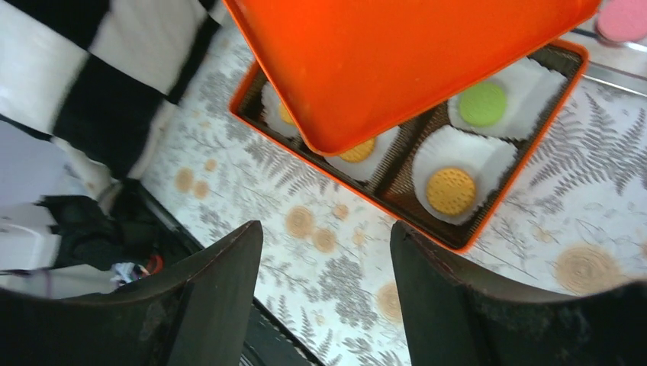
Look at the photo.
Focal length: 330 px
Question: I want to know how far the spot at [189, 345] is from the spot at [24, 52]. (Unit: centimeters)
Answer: In the real scene, the spot at [189, 345] and the spot at [24, 52] are separated by 47.4 centimeters, point to point.

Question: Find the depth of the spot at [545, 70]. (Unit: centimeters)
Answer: The spot at [545, 70] is at a depth of 32.0 centimeters.

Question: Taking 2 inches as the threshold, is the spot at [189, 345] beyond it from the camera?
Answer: yes

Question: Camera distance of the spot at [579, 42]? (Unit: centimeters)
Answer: The distance between the lens and the spot at [579, 42] is 31.2 centimeters.

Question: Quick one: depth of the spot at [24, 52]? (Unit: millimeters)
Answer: The camera is separated from the spot at [24, 52] by 373 millimeters.

